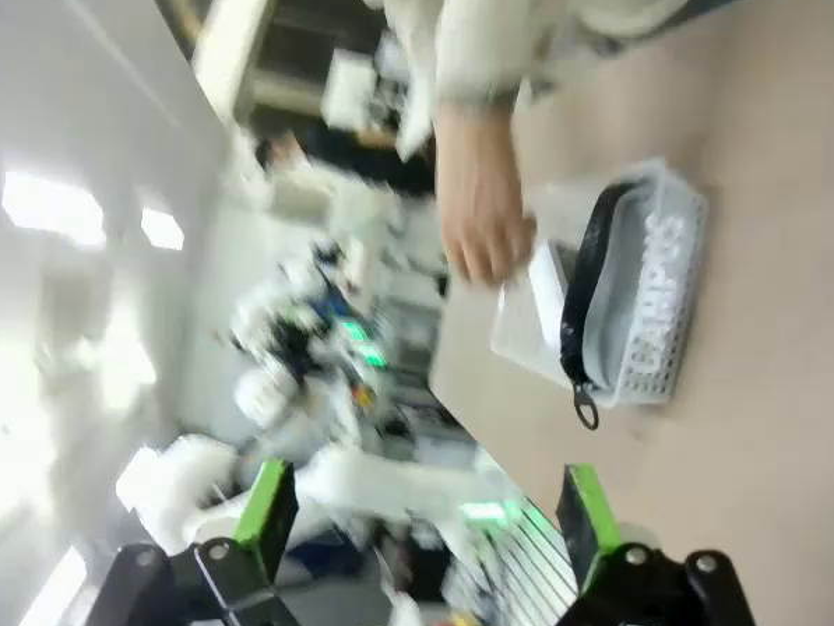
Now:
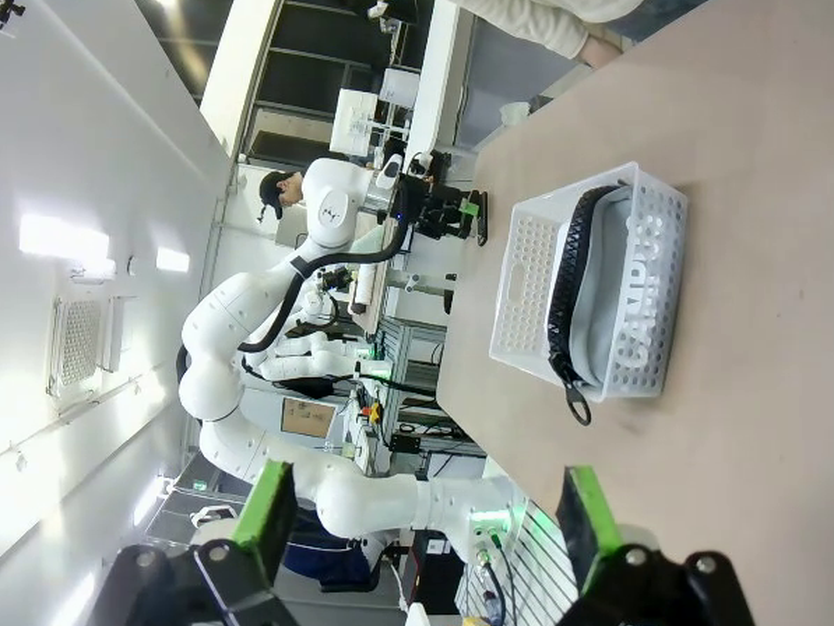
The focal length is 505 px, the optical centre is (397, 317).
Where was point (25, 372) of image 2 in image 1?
[15, 343]
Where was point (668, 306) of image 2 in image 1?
[683, 311]
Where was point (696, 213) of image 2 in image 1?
[717, 216]
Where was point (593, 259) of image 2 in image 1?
[610, 259]
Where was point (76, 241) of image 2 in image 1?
[68, 211]
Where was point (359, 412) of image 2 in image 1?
[347, 393]
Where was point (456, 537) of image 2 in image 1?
[448, 531]
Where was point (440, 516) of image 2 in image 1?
[432, 509]
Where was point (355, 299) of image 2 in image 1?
[348, 278]
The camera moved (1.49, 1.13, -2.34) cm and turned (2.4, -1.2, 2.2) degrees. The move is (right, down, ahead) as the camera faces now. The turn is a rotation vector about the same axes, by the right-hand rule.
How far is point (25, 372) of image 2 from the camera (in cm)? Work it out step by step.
Match in image 1: (15, 343)
Lens distortion: too large to triangulate
Depth by eye: about 200.9 cm
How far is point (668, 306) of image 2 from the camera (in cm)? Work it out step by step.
Match in image 1: (683, 311)
Lens distortion: too large to triangulate
Depth by eye: about 41.7 cm
